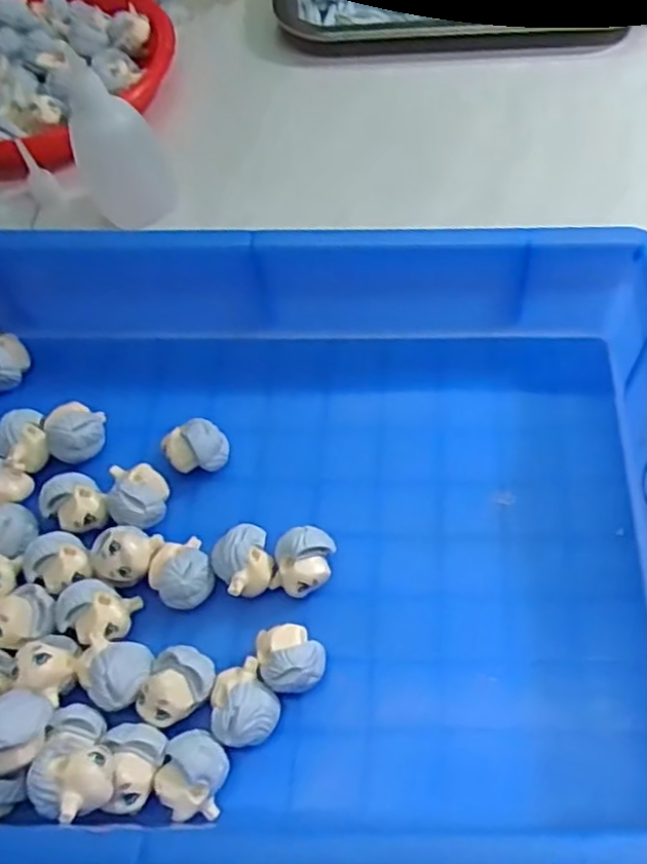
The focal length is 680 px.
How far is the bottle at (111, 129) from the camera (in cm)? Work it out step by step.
Edges: (65, 49), (153, 225)
True span ≈ 10.6 cm
Span in the image = √((153 - 65)² + (225 - 49)²) = 197 px
Distance = focal length × true span / span in the image = 680 × 10.6 / 197 = 36.6 cm
